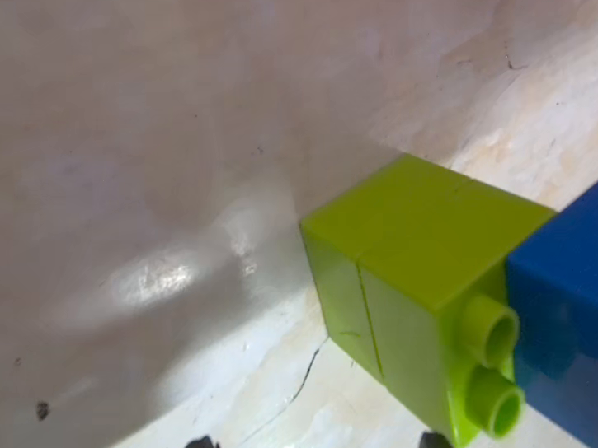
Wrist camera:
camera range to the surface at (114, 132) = 9cm
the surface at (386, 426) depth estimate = 15cm
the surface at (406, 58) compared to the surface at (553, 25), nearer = The surface at (406, 58)
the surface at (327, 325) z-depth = 13cm
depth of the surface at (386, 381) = 11cm
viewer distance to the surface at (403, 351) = 10cm
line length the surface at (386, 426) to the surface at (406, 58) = 9cm
